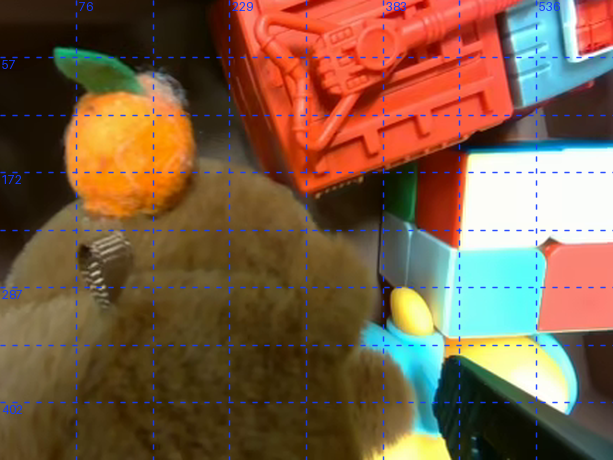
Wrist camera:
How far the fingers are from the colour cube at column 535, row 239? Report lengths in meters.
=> roughly 0.085m
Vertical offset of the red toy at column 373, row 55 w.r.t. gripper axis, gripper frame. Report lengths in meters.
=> up by 0.060m
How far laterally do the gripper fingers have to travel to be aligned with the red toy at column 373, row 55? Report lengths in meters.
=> right by 0.026m
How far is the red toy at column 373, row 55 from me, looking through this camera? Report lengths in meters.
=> roughly 0.091m
